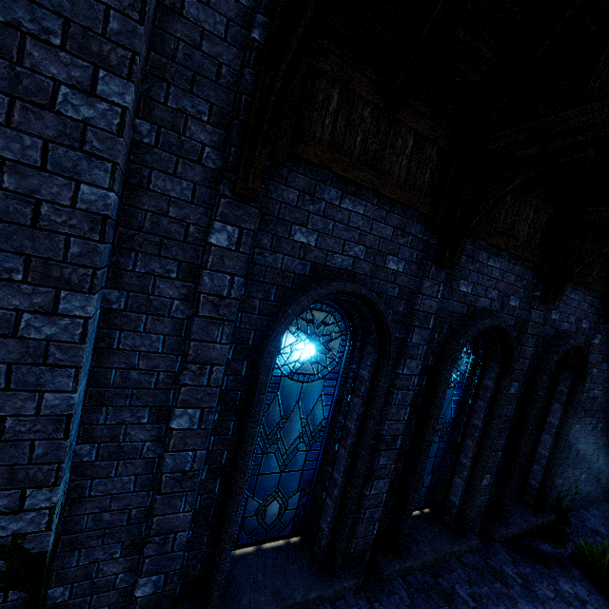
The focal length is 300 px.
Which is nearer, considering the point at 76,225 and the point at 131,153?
the point at 76,225

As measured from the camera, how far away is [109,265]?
2.71 metres

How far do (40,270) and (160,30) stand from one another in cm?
222

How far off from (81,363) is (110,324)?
55 centimetres

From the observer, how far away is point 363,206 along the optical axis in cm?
378

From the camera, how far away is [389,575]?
15.5ft

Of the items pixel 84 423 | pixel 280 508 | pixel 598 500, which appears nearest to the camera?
pixel 84 423

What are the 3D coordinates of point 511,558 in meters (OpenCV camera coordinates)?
(4.33, 5.30, 6.37)

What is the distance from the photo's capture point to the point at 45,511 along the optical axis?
2389 mm

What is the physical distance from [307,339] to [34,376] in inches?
112

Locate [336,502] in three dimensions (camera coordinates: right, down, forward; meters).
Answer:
(0.46, 2.86, 4.39)

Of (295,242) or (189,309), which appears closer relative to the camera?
(189,309)

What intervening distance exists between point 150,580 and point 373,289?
4.22 m

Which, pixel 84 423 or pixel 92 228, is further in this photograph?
pixel 84 423

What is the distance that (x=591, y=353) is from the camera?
7246 millimetres

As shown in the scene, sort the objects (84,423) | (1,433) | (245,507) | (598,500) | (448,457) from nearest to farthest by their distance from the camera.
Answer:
1. (1,433)
2. (84,423)
3. (245,507)
4. (448,457)
5. (598,500)

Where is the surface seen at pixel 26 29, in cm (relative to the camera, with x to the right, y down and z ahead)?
(-172, -170, 188)

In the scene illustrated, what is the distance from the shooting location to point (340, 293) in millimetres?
3652

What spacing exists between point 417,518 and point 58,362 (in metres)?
6.53

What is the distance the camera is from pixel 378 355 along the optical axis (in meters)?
4.21

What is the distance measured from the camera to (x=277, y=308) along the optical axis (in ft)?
11.5

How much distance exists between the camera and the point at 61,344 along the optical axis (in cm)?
225

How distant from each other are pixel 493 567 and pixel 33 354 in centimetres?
837
